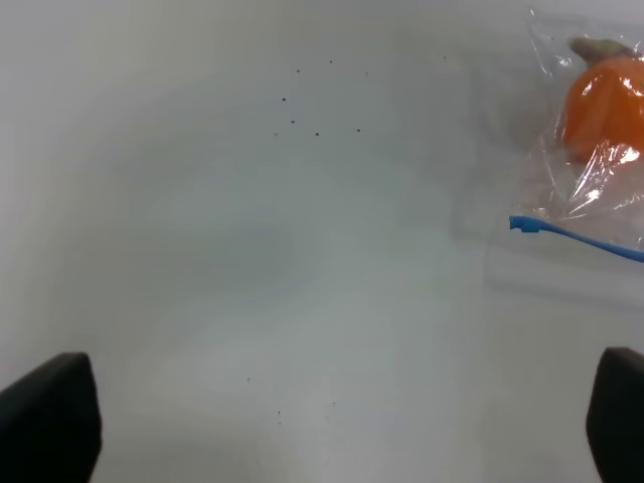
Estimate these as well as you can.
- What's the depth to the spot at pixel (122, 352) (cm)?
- About 38.4 cm.
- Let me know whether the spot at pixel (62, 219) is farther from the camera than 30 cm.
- Yes
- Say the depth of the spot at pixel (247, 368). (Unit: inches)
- Approximately 14.8 in.
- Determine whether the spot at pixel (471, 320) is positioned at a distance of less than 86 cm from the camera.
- Yes
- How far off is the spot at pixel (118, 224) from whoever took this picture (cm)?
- Somewhere near 43.6 cm.
